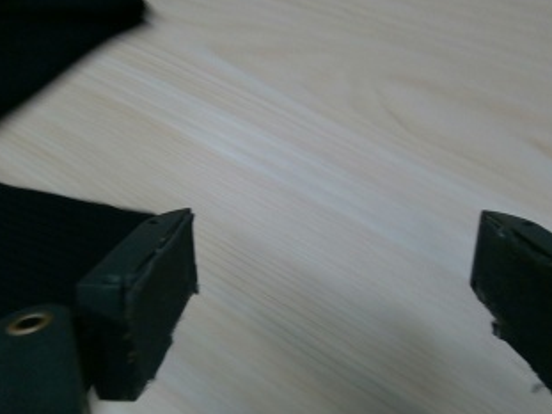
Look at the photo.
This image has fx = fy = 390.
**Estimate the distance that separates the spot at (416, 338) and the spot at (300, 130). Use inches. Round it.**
Approximately 4 inches

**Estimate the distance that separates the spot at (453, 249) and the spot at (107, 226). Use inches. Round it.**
Approximately 5 inches

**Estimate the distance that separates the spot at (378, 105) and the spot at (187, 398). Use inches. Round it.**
Approximately 5 inches

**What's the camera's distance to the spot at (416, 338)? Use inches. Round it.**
Approximately 5 inches

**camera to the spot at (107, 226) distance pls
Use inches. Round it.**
Approximately 6 inches

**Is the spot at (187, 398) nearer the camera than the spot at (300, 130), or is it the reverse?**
The spot at (187, 398)

